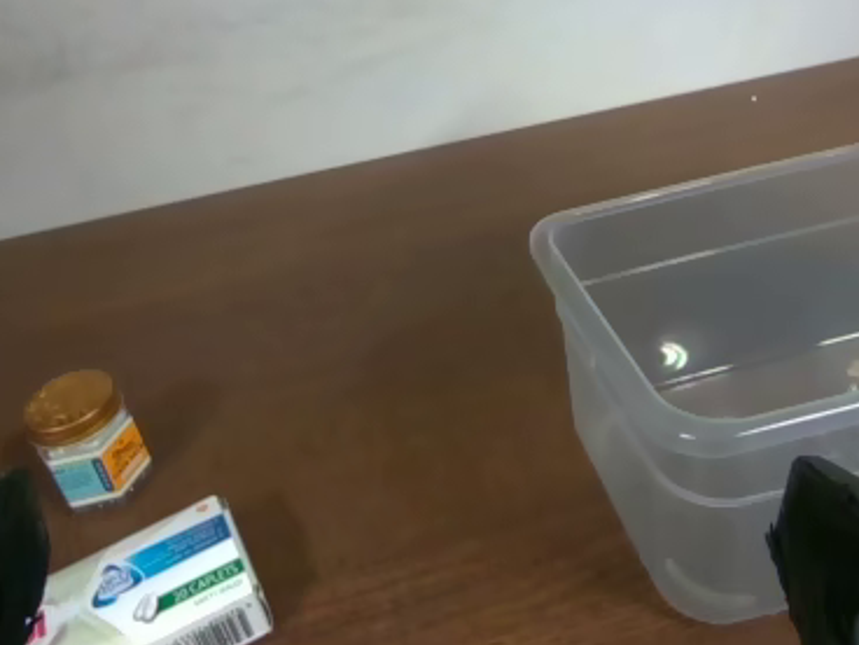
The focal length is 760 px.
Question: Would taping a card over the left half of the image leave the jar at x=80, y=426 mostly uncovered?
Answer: no

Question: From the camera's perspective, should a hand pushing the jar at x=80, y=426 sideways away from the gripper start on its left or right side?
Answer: right

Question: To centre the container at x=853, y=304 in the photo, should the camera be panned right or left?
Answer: right

